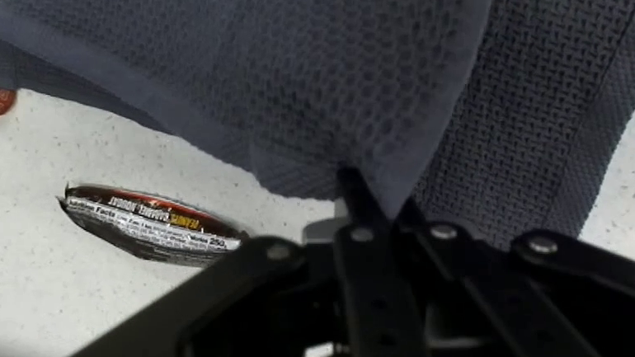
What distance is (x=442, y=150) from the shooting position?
0.303 m

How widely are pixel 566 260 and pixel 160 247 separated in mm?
271

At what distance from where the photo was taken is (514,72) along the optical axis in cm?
28.0

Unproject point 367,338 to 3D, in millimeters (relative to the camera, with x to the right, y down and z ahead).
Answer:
(7, 23, 90)

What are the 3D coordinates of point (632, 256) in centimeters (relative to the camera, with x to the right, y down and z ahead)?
(15.5, 3.8, 31.7)

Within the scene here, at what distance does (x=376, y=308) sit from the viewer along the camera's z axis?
9.8 centimetres

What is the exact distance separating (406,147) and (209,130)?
2.52 inches

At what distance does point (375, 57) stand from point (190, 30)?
6.0 centimetres

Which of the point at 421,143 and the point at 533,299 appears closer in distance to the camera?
the point at 533,299

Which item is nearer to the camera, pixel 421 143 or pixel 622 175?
pixel 421 143

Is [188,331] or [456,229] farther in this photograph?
[456,229]

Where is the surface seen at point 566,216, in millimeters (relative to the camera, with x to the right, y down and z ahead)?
(121, 18, 309)

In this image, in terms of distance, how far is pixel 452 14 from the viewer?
160 mm

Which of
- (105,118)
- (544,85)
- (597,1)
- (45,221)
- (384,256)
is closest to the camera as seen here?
(384,256)

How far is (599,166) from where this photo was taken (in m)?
0.294

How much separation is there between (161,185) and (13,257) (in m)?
0.153

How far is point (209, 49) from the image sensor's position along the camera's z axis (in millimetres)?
183

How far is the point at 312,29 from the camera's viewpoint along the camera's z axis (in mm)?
170

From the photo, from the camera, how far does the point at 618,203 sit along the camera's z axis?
12.03 inches

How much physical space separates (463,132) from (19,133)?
10.79 inches

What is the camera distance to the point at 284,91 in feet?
0.575

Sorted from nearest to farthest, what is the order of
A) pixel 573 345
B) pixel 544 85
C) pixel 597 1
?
pixel 573 345 → pixel 597 1 → pixel 544 85

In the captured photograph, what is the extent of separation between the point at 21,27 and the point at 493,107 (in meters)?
0.207
